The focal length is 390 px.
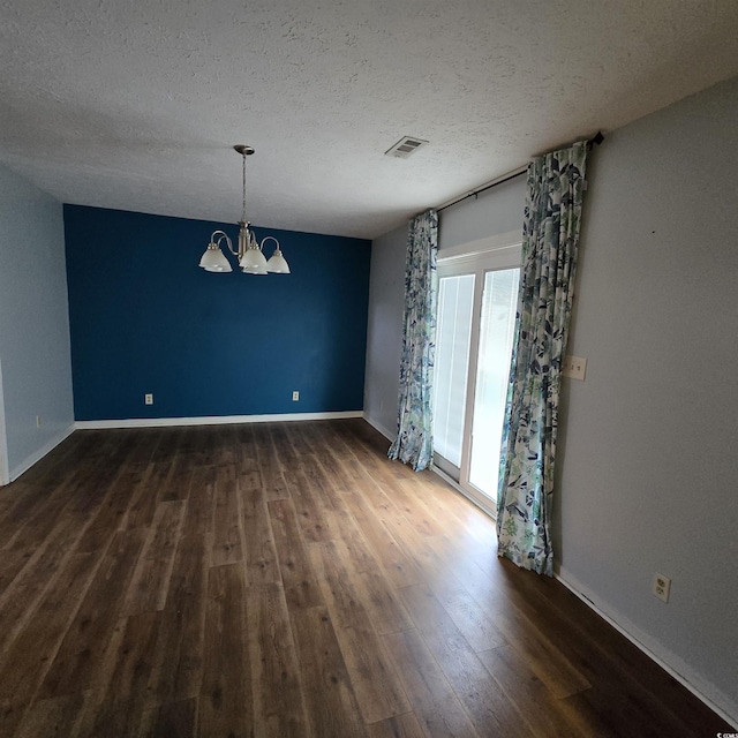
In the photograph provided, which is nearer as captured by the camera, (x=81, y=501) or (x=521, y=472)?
(x=521, y=472)

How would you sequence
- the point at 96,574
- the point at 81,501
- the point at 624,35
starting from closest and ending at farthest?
the point at 624,35
the point at 96,574
the point at 81,501

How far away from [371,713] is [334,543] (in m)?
1.13

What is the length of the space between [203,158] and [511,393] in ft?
8.59

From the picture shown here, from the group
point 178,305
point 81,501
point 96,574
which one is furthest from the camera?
point 178,305

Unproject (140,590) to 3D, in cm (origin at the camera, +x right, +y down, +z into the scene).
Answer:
(-120, 117, 203)

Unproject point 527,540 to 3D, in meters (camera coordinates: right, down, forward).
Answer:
(0.97, 1.04, 2.36)

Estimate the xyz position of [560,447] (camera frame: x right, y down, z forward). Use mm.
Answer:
(1124, 462, 2264)

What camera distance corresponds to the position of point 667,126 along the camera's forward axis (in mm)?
1715

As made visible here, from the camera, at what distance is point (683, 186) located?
1.65 metres

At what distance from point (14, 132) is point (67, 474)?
103 inches

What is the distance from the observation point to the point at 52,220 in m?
3.93

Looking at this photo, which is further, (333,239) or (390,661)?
(333,239)

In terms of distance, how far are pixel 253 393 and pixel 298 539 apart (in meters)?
2.91

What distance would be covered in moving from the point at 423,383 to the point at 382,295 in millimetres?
1666

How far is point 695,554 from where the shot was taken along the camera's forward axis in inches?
63.1

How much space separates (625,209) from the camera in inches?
75.0

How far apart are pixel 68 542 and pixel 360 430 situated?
3191 millimetres

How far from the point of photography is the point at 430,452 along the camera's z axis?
3854mm

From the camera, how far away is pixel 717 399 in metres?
1.53

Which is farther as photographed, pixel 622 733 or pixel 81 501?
pixel 81 501

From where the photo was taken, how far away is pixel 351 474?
3664 millimetres

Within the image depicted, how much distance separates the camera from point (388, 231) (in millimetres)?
4773
